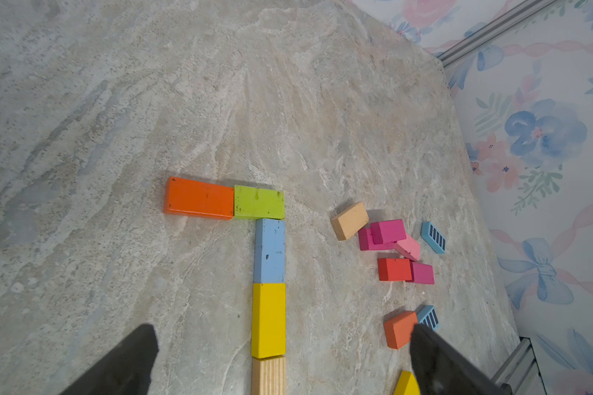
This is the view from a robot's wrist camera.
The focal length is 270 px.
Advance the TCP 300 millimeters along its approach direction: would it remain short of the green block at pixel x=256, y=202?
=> no
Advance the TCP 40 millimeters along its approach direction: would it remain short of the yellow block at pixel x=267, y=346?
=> yes
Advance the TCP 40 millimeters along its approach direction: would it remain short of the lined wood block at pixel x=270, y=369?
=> yes
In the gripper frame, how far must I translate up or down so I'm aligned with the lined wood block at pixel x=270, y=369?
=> down by 164 millimeters
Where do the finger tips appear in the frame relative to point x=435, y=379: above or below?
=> above
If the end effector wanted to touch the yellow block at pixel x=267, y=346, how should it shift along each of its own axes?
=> left by 15 millimeters, down by 150 millimeters, forward by 94 millimeters
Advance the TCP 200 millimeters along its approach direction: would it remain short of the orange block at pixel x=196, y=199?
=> no
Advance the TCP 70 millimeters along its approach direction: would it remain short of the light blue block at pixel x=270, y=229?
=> yes
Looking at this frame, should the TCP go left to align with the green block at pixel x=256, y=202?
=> yes
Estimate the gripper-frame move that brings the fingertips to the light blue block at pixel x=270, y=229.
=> left by 15 millimeters, down by 78 millimeters, forward by 166 millimeters
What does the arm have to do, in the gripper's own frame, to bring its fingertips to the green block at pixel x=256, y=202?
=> left by 28 millimeters, down by 54 millimeters, forward by 176 millimeters
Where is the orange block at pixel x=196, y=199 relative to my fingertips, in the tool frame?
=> left by 80 millimeters, down by 33 millimeters, forward by 147 millimeters
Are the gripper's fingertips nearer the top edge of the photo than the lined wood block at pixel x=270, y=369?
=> yes
